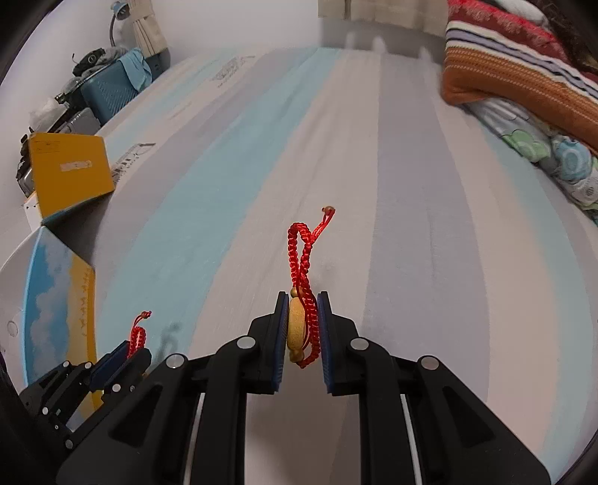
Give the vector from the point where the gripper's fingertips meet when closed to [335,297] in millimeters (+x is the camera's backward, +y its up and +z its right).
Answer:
(-81, -15, 28)

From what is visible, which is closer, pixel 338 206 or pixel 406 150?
pixel 338 206

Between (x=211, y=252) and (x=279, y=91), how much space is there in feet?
1.569

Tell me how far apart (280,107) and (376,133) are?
219 millimetres

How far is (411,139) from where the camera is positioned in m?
0.367

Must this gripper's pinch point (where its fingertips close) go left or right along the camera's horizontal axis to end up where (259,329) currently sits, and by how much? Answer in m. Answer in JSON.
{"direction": "left", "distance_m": 0.019}

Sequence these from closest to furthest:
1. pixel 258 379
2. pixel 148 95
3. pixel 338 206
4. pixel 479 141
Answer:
1. pixel 258 379
2. pixel 338 206
3. pixel 479 141
4. pixel 148 95

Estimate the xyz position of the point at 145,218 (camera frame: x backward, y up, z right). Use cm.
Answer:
(-28.1, 3.7, -23.7)

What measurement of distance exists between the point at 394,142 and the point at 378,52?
0.677 meters

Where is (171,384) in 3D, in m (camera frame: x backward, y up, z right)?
(-0.049, -0.042, -0.039)

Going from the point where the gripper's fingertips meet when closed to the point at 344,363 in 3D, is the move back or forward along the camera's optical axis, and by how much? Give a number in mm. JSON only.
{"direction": "back", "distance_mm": 62}

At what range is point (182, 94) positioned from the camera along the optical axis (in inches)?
22.84

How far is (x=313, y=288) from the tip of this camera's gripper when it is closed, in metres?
0.088

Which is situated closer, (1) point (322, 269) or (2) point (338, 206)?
(1) point (322, 269)

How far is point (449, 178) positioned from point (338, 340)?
347mm

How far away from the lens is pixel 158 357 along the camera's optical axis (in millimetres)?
176

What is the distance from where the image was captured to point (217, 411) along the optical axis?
0.141 ft

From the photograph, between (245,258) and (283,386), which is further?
(245,258)

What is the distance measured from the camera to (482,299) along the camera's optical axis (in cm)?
19.6

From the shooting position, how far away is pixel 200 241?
253 millimetres

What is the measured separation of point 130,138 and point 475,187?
81.4cm

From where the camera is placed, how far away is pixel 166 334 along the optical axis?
0.191 m

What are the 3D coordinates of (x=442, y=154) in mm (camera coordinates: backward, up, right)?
(-343, 162, 252)

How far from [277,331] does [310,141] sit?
343mm

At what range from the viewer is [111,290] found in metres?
0.217

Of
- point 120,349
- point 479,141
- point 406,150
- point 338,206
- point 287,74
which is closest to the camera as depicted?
point 120,349

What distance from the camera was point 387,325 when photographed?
0.633ft
